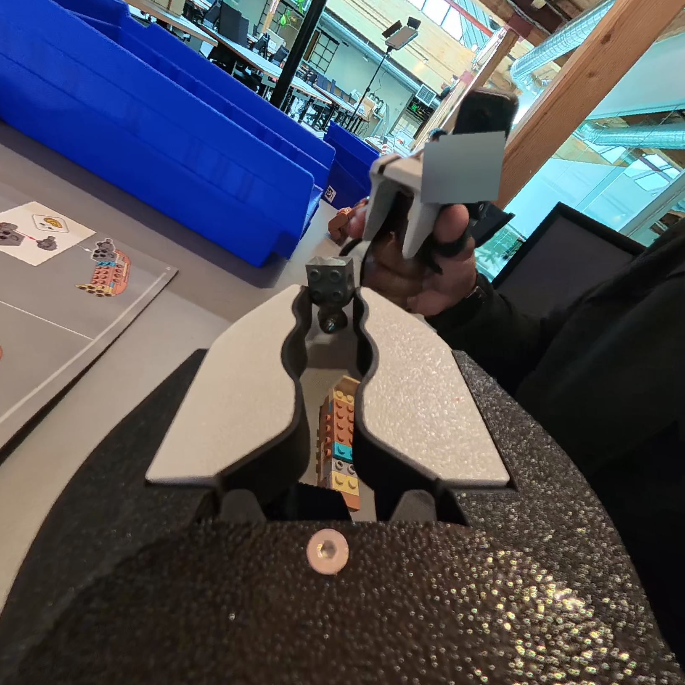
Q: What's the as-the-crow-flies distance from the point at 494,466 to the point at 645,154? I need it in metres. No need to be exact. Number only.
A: 5.50
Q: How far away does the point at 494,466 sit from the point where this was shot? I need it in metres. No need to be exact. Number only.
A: 0.07
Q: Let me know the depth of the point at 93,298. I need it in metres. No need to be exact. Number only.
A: 0.19
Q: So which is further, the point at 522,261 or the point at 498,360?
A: point at 522,261
